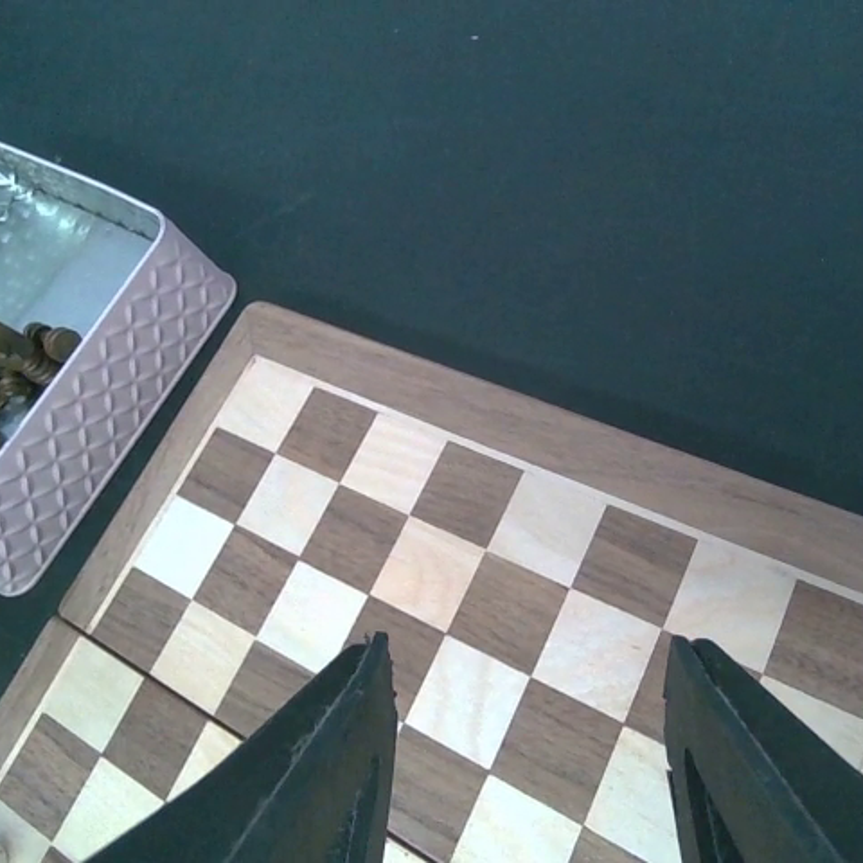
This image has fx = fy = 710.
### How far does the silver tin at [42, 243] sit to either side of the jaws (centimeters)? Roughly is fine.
About 26 centimeters to the left.

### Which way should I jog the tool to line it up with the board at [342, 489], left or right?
Easy: left.

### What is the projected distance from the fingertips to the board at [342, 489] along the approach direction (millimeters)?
146 millimeters forward.

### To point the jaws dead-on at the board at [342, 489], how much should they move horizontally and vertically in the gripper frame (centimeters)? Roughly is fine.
The gripper should go 7 centimeters to the left and 6 centimeters down.

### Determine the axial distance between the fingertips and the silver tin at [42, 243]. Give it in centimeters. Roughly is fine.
Estimated 30 centimeters.

